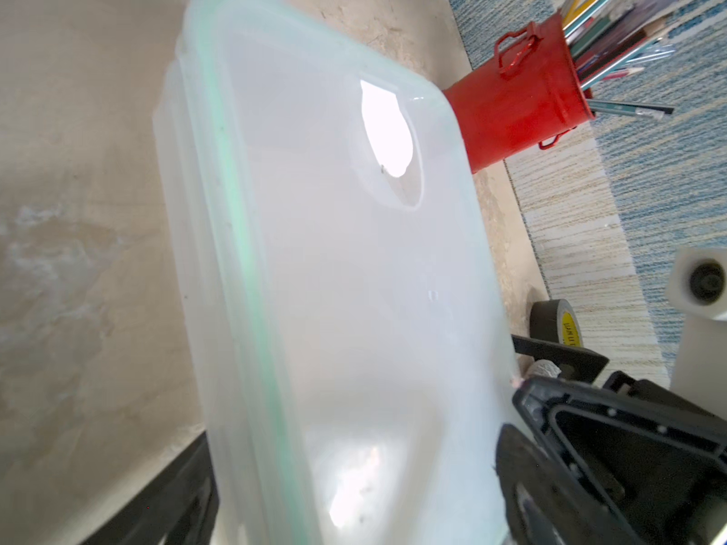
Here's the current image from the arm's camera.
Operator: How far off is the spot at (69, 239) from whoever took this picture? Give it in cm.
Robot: roughly 10.3 cm
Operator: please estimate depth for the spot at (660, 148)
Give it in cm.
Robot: roughly 36.4 cm
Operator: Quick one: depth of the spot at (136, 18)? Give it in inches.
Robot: roughly 4.8 in
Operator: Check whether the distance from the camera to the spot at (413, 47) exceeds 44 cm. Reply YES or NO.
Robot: NO
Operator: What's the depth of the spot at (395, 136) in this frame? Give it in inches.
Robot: roughly 5.4 in
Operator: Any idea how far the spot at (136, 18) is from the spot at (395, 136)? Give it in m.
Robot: roughly 0.115 m
